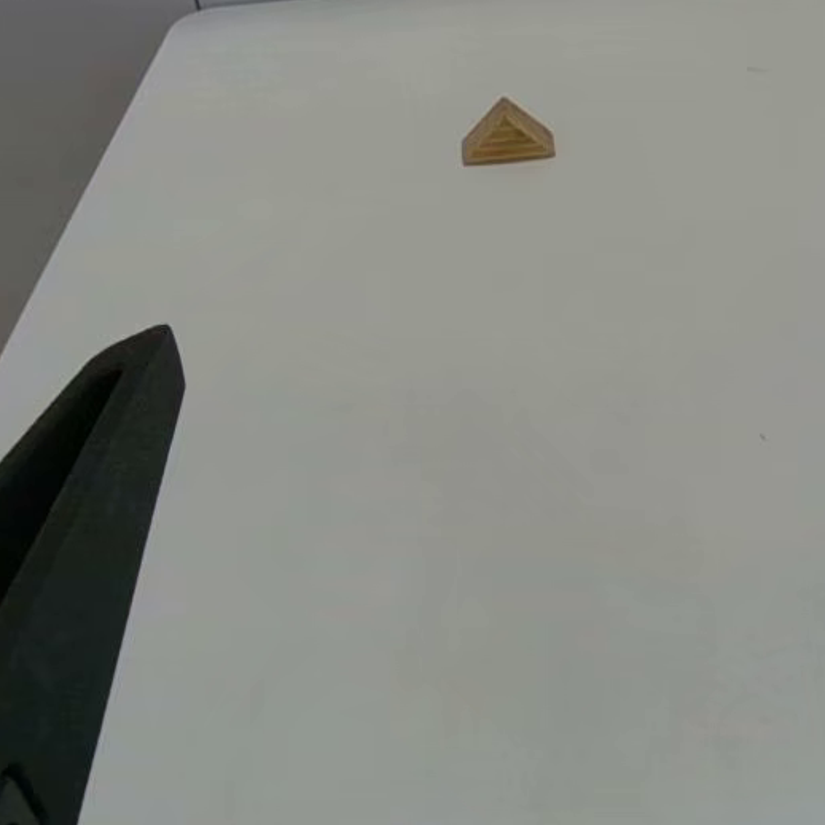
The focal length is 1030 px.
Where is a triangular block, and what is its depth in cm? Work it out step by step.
Pixel: (510, 140)
Edge pixels: (469, 133), (545, 126)
Size in the image = √((545 - 469)² + (133 - 126)²) = 76 px
Real size ≈ 3.9 cm
Distance from the camera = focal length × real size / size in the image = 1030 × 3.9 / 76 = 52.9 cm
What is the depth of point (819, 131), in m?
0.53
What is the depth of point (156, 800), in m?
0.30
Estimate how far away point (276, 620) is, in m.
0.34
